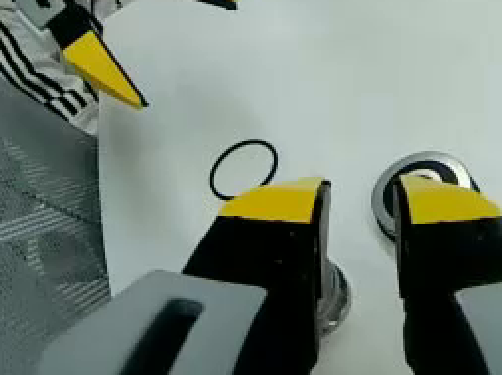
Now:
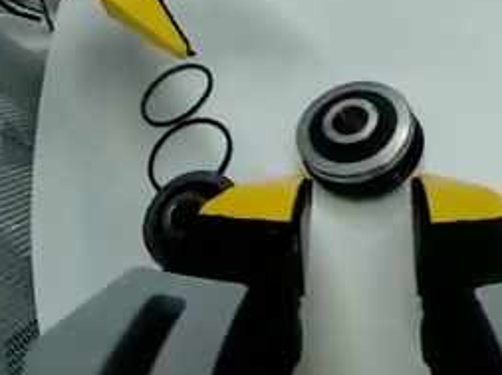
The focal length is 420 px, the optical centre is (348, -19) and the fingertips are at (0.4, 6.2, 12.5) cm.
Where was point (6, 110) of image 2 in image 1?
[66, 188]
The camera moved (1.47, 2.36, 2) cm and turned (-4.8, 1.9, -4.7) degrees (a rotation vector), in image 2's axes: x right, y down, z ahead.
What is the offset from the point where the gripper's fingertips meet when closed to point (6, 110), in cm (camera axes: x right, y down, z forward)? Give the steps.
Same point in image 1: (66, 188)
Lens distortion: too large to triangulate
Depth by eye ≈ 21.2 cm
Right of the camera ≈ -24.1 cm
Down from the camera ≈ 9.1 cm
Offset = (right, down, depth) - fingertips = (-24.1, 9.1, 21.2) - (0.4, 6.2, 12.5) = (-24.5, 2.9, 8.7) cm
Between the fingers? no
